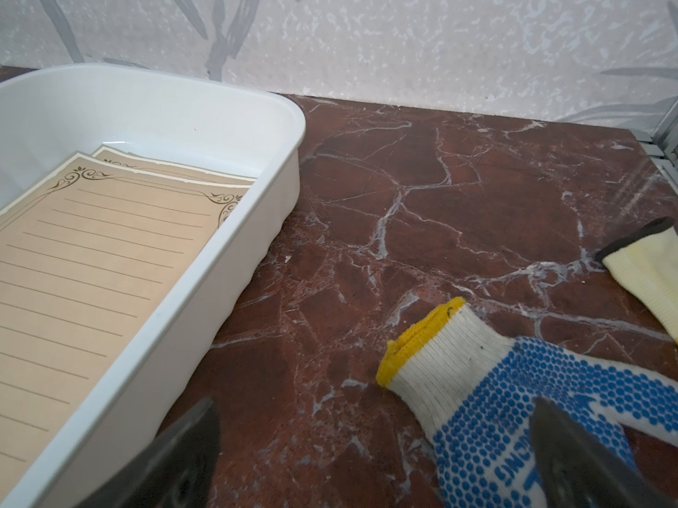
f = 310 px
| forward gripper travel left to the paper near column 56, row 280 (meters) | 0.11 |
| forward gripper travel left to the storage box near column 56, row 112 (meters) | 0.20 |
| lateral and vertical gripper move to the storage box (meters; use signs: + is right and down) | (-0.26, -0.06) |
